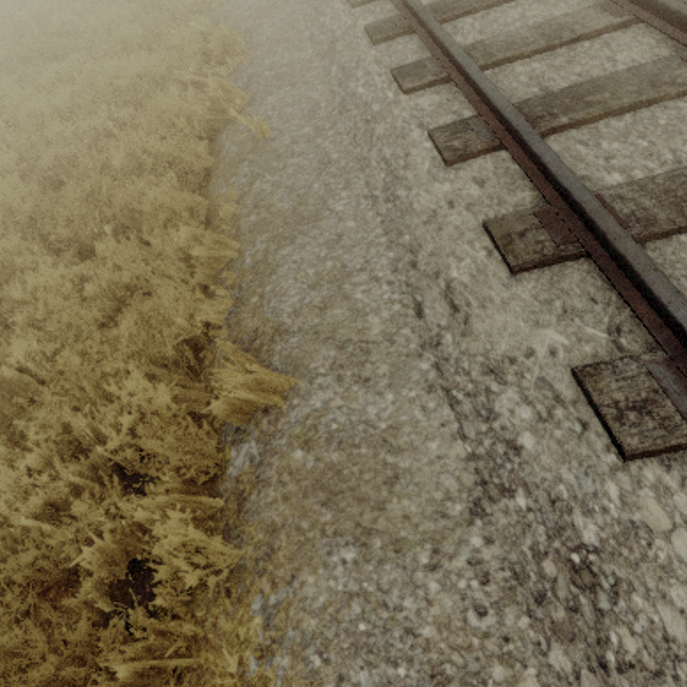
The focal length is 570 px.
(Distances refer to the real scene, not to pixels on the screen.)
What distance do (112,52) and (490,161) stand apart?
311 inches

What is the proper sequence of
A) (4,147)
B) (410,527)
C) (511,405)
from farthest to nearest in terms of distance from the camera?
1. (4,147)
2. (511,405)
3. (410,527)

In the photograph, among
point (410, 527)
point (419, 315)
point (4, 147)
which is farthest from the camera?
point (4, 147)

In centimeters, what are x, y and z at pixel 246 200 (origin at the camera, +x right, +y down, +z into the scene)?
(-88, -127, 493)

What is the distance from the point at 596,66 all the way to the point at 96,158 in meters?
5.08

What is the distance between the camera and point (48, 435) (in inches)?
147

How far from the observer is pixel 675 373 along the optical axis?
270cm

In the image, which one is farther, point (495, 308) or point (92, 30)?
point (92, 30)

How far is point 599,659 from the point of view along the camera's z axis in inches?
85.0

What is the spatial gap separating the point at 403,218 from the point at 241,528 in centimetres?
233

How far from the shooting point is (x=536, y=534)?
8.16ft

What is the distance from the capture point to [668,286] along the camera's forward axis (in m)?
2.81

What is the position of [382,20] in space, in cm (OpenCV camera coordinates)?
(38, -345, 605)

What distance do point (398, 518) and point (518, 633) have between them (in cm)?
65

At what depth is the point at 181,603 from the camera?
3.03 metres

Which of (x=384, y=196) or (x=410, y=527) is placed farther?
(x=384, y=196)

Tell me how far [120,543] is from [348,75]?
4747 millimetres

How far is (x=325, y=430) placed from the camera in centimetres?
308

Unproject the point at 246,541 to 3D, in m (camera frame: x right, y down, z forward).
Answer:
(-0.53, 1.05, 2.97)

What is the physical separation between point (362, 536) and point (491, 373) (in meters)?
1.05

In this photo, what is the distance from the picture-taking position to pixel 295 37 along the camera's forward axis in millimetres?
6825

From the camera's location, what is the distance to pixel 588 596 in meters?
2.28

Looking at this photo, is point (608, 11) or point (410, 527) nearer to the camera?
point (410, 527)
